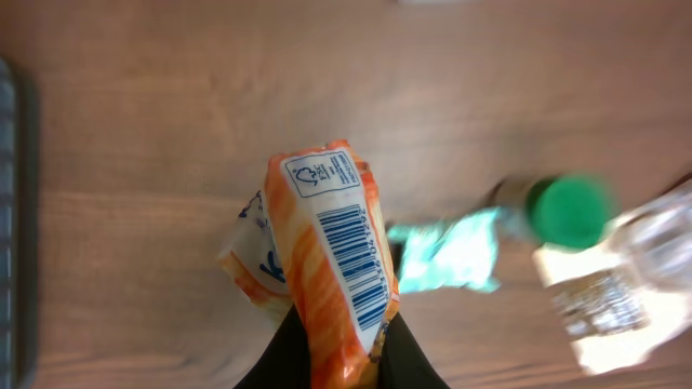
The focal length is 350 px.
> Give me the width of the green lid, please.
7.2 centimetres
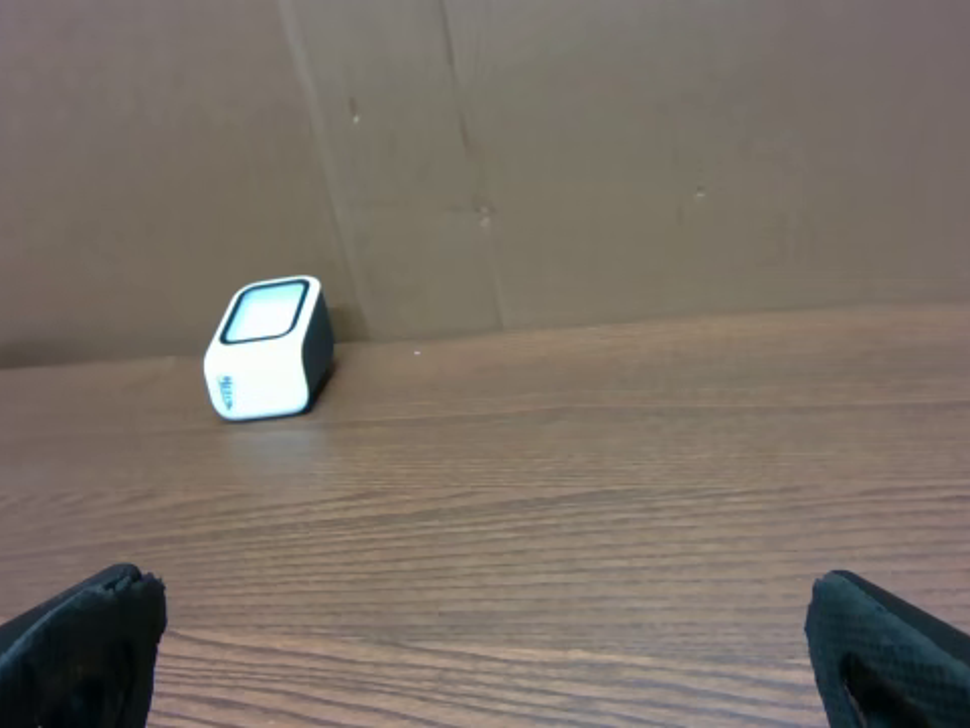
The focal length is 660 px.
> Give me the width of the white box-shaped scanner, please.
11.2 centimetres
